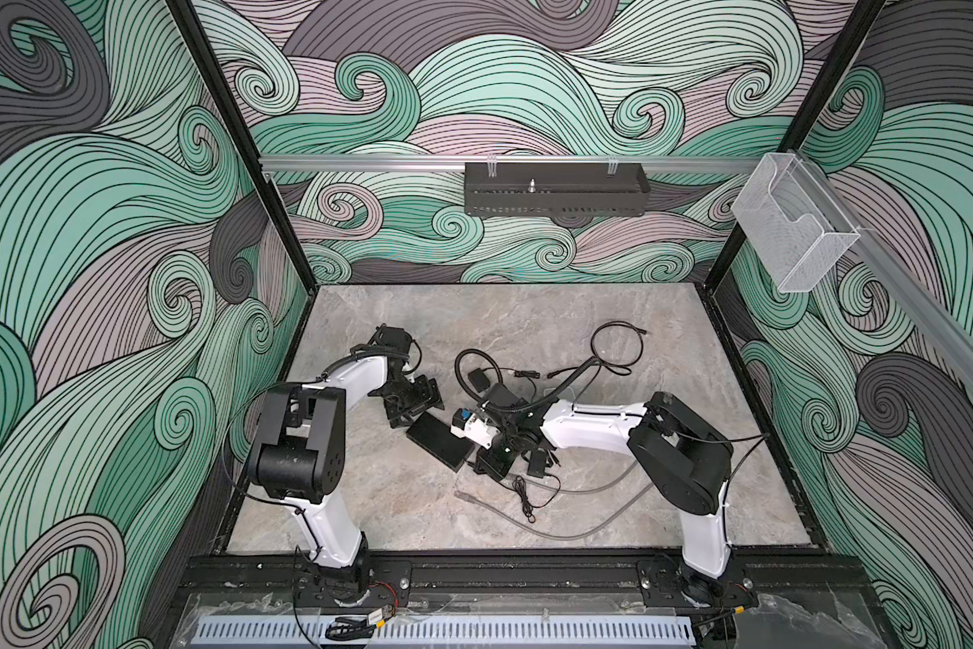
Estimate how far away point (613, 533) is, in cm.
81.1
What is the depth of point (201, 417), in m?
0.822
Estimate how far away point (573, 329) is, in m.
1.149
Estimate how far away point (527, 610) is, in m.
0.724
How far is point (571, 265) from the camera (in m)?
1.259
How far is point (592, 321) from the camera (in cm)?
117.0
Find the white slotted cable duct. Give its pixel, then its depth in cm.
(539, 629), 70.8 cm
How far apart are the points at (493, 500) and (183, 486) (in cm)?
57.3
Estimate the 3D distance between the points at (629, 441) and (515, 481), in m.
0.405
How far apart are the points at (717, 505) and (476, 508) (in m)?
0.471
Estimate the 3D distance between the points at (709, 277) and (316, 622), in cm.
127.2
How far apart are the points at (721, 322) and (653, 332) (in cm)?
25.7
